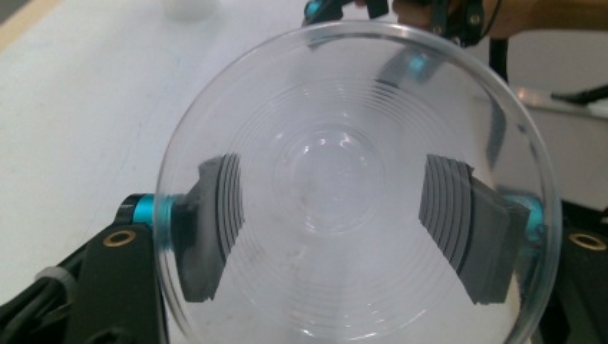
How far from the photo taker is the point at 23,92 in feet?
1.01

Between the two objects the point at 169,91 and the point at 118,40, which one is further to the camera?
the point at 118,40

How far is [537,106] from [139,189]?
1.33 meters

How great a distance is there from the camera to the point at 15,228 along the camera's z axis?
0.748ft

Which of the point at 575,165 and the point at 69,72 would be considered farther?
the point at 575,165

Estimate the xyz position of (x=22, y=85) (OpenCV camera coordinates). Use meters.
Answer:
(-0.287, -0.088, 0.314)

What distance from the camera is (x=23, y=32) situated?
366 mm

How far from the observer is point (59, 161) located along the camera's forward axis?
0.26 metres

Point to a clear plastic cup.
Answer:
[359, 187]

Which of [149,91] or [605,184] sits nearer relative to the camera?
[149,91]

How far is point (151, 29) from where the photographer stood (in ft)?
1.22

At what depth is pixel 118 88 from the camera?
1.029 ft

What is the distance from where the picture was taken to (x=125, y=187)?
0.817 feet

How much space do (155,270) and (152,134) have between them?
0.25 meters

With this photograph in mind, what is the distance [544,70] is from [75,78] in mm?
1534

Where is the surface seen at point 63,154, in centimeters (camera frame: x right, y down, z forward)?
(-20.7, -1.6, 26.6)

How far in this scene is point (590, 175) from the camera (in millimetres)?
940

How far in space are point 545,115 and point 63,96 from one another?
4.465 ft
